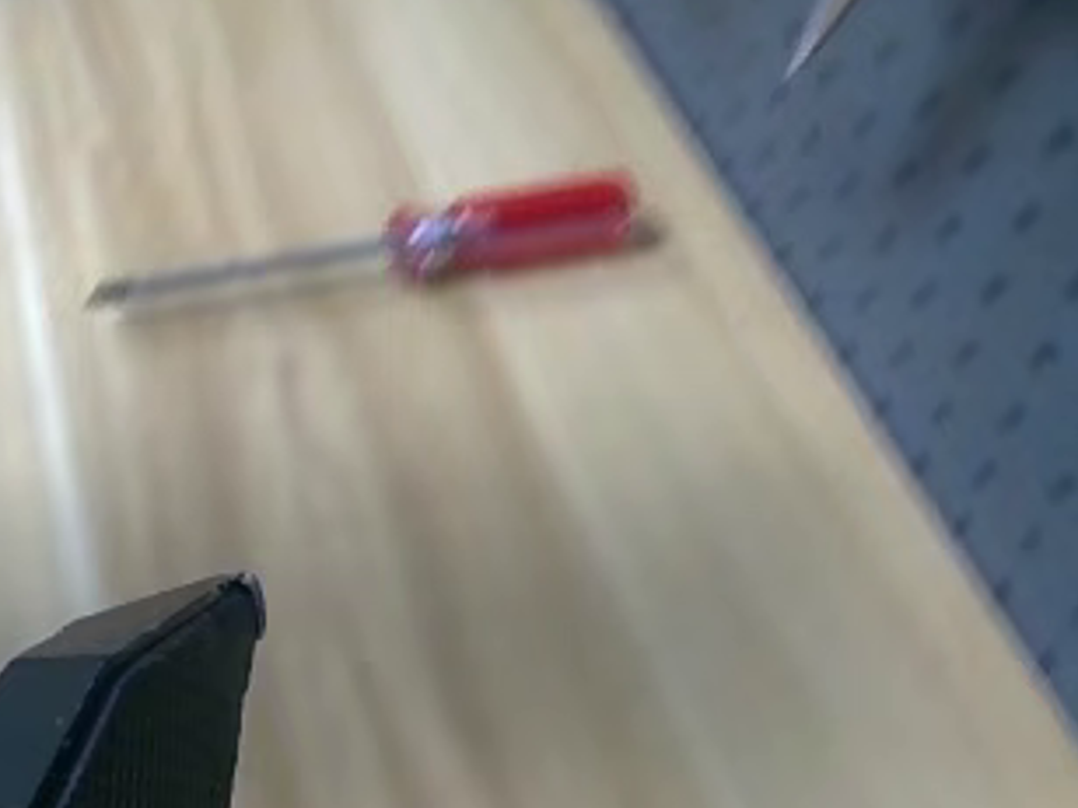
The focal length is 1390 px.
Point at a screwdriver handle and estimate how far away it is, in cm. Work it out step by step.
Location: (551, 222)
Endpoints: (386, 247), (636, 209)
Apparent size = √((636 − 386)² + (247 − 209)²) = 253 px
Actual size ≈ 8.4 cm
Distance from the camera = focal length × actual size ÷ apparent size = 1390 × 8.4 ÷ 253 = 46.2 cm
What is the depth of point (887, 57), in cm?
36.9
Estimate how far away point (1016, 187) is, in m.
0.332
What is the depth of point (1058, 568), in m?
0.357
